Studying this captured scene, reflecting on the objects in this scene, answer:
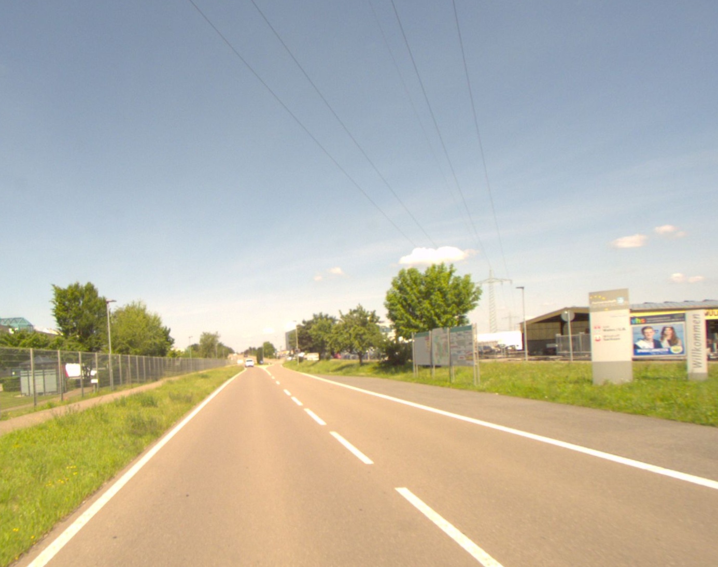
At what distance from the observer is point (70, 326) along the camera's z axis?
40.5 metres

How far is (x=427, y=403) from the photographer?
16.0 meters

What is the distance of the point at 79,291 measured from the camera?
139 feet

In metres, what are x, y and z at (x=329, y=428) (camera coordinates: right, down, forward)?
(-0.73, 3.35, 10.81)

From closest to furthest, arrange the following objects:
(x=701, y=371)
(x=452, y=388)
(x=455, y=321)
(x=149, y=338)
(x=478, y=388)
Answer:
(x=701, y=371) < (x=478, y=388) < (x=452, y=388) < (x=455, y=321) < (x=149, y=338)

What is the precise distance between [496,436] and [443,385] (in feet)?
43.9

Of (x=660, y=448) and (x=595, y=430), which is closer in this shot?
(x=660, y=448)

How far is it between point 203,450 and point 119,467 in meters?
1.98

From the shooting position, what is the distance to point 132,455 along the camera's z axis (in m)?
6.82

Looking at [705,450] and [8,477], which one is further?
[705,450]

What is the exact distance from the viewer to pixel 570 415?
12987 mm

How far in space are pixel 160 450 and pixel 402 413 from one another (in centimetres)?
752

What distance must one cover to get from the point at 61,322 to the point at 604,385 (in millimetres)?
43675

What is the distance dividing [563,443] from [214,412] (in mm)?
9321

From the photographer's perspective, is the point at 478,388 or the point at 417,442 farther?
the point at 478,388

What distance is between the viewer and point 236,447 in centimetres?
841

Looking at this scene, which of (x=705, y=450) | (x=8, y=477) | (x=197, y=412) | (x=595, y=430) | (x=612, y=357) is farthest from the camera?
(x=612, y=357)

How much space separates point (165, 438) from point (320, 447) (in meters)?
3.42

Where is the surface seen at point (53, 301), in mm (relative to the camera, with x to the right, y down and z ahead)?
(-29255, 1246, 40320)

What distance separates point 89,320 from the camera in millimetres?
41321

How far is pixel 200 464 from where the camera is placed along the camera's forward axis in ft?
22.5

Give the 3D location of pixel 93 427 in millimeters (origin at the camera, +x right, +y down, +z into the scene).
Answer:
(-6106, 3224, 9505)

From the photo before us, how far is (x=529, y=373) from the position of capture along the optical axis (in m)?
23.5
